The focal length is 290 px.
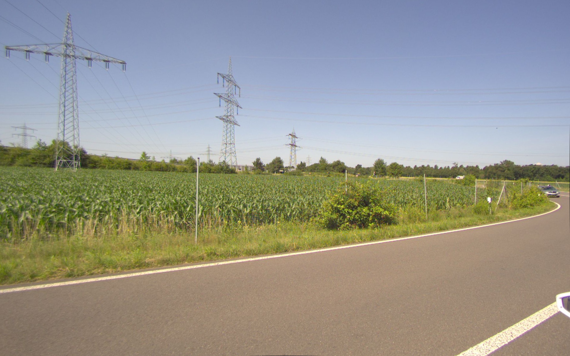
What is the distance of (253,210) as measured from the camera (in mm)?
12893

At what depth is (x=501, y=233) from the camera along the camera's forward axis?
9.05 meters

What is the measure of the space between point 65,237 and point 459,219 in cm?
1354

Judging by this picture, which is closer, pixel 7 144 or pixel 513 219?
pixel 513 219

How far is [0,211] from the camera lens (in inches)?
296

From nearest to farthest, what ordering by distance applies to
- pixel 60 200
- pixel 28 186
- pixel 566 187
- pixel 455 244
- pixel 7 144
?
pixel 455 244
pixel 60 200
pixel 28 186
pixel 566 187
pixel 7 144

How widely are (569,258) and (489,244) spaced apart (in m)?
1.50

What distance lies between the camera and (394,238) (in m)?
7.87

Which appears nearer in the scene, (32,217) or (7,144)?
(32,217)

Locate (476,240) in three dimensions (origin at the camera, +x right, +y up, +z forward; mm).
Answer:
(5130, -1561, 7924)

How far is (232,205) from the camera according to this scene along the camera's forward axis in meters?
12.0

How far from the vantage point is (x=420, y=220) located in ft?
37.9

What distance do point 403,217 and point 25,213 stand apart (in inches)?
480

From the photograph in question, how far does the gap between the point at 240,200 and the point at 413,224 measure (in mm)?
7213

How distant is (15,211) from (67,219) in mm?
1191

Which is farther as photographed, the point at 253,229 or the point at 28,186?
the point at 28,186

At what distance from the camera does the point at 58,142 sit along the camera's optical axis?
7823 cm

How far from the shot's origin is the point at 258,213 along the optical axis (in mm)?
11291

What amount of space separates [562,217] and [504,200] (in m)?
6.54

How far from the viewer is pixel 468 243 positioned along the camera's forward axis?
24.4 feet

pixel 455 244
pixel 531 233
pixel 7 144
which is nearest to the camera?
pixel 455 244

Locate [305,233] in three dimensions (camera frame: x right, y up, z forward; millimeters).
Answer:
(508, -1394, 8006)

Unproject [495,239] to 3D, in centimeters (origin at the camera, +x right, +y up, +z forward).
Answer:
(578, -157, 809)
